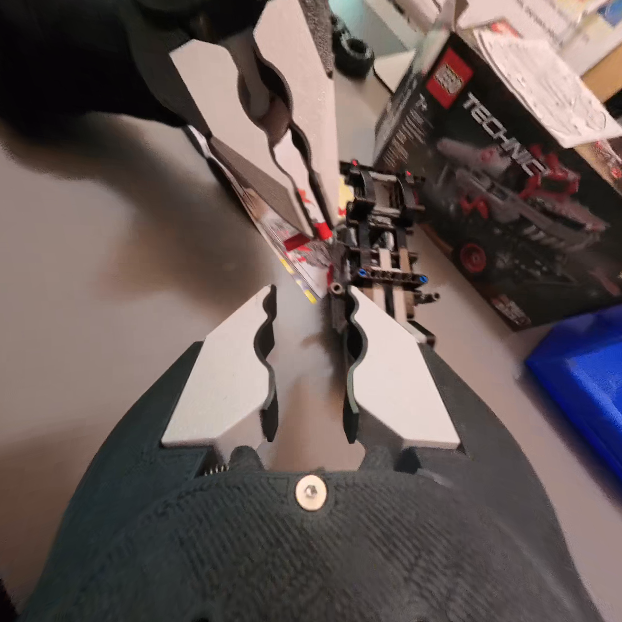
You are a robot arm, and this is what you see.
The surface at (176, 425) has a depth from the camera of 2.6 inches.
The camera is separated from the surface at (232, 155) by 4.9 inches.
Of the surface at (283, 2) and the surface at (189, 253), the one sitting further away is the surface at (189, 253).
From the camera's viewpoint, the closer of the surface at (35, 567) and the surface at (491, 6) is the surface at (35, 567).
The depth of the surface at (552, 56) is 9.5 inches.
